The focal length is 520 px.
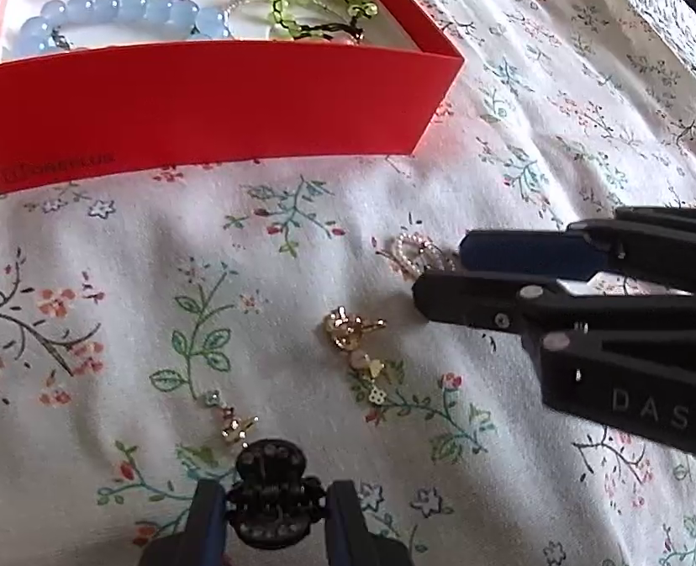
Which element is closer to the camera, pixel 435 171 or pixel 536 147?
pixel 435 171

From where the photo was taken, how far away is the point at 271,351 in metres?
0.157

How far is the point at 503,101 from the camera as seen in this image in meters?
0.286

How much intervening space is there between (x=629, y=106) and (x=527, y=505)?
0.350 metres

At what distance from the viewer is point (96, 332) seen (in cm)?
13.8

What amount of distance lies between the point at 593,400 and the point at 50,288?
0.499 ft

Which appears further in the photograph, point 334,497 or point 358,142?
point 358,142

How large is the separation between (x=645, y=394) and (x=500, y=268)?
94mm

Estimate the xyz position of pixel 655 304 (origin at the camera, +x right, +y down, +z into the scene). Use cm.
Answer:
(8.2, 0.2, 12.0)

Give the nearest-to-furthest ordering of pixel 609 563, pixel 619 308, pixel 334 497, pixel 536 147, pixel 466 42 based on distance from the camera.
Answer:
pixel 334 497 → pixel 619 308 → pixel 609 563 → pixel 536 147 → pixel 466 42

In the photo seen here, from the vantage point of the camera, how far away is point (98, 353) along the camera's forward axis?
13.6 cm

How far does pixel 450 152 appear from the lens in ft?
0.778

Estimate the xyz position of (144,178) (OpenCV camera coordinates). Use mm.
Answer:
(-72, -40, 176)

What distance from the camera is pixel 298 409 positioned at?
15.1 cm

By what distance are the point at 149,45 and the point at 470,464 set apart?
16.3cm

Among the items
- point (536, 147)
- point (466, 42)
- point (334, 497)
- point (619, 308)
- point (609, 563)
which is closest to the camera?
point (334, 497)

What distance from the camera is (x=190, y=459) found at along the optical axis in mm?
131

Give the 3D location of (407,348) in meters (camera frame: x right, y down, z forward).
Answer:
(0.020, 0.021, 0.172)

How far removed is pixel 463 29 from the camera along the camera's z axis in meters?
0.329

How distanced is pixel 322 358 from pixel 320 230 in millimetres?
49

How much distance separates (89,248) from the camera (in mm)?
152

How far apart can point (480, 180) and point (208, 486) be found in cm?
18.3

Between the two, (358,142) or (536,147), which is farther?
(536,147)
